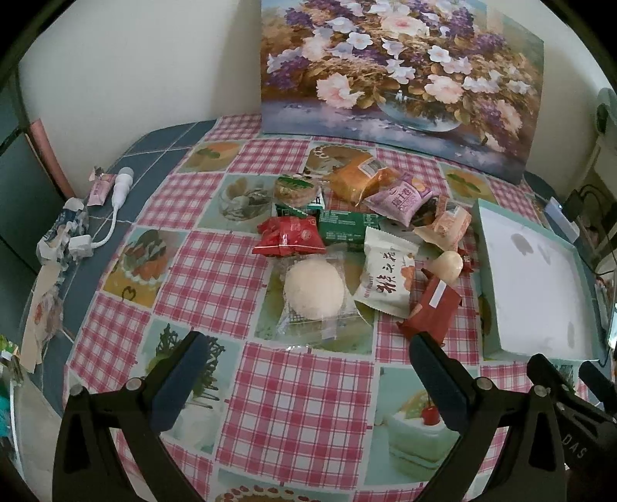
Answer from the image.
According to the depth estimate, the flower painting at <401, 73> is 29.5 cm from the camera.
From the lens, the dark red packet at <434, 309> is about 19.9 cm away.
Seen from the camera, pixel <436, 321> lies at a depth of 19.2 cm.
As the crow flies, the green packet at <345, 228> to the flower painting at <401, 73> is 32.9 cm.
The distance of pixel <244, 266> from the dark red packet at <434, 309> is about 20.4 cm.
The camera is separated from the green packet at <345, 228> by 25.4 cm.
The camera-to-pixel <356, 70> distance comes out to 31.1 cm.
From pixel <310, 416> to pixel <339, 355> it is 6.2 cm.
